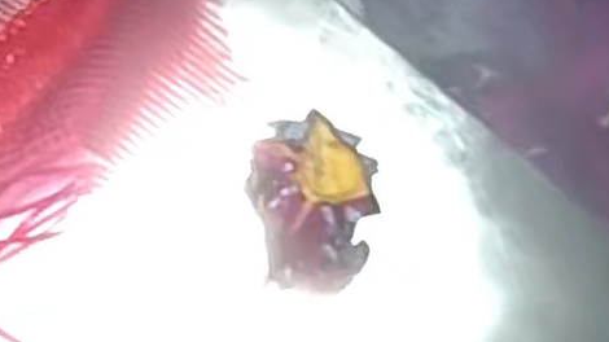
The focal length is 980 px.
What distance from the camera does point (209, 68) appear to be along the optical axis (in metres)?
0.488

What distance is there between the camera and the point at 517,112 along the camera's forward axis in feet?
2.097

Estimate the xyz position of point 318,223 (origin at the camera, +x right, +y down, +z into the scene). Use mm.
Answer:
(6, 24, 457)

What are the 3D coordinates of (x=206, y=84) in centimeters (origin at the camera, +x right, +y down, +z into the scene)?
(-4.9, -4.3, 48.7)

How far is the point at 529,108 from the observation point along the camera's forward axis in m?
0.635

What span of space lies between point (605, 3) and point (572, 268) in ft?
0.765

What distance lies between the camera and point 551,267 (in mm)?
465

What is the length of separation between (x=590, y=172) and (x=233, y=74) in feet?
0.792

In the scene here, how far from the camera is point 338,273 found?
1.530ft

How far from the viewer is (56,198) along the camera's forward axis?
0.466 m

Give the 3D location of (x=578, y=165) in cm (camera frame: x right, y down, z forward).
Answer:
(16.8, -0.4, 60.5)

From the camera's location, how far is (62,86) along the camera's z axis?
0.433 metres

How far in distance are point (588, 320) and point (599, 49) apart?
223 millimetres

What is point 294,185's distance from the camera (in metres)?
0.457

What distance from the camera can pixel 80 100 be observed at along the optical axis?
449 mm

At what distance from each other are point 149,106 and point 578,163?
10.80 inches

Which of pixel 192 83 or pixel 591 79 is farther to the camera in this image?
pixel 591 79

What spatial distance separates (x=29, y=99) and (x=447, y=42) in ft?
1.146

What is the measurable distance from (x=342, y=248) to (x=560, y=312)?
0.349 ft
